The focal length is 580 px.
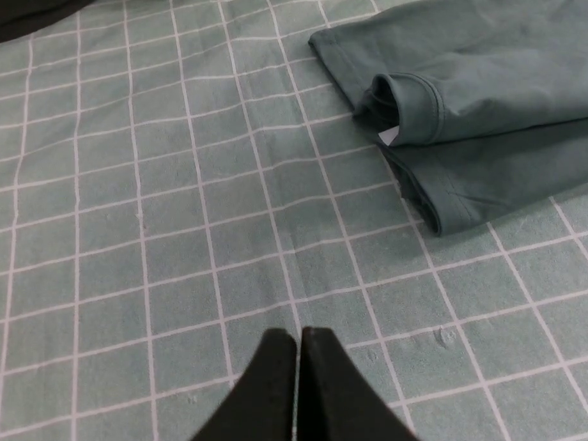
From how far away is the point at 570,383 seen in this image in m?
0.33

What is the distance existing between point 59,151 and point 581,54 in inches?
16.21

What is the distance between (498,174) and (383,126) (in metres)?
0.10

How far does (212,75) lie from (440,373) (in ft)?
1.06

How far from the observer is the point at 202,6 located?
0.58 metres

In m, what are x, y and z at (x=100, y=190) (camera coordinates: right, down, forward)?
(-0.151, -0.023, 0.449)

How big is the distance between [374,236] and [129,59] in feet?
1.00

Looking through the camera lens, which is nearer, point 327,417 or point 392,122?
point 327,417

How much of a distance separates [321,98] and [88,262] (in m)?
0.23

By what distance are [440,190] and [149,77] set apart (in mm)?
291

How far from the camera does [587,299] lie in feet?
1.16

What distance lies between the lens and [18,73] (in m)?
0.55

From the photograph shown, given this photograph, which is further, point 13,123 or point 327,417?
point 13,123

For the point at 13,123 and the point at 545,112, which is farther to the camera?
the point at 13,123

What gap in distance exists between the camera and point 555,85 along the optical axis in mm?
390

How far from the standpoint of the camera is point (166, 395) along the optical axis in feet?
1.13

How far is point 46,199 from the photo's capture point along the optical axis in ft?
1.48

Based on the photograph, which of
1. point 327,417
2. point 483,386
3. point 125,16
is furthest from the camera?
point 125,16

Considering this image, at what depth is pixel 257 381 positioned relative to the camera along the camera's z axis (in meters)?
0.09

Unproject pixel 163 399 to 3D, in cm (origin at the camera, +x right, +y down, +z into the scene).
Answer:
(-7.8, 10.7, 34.4)

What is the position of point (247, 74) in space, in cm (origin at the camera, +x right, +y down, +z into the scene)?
(-4.2, -13.0, 51.3)

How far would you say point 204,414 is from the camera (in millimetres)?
336

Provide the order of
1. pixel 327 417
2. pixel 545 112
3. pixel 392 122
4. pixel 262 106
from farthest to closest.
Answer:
pixel 262 106, pixel 392 122, pixel 545 112, pixel 327 417
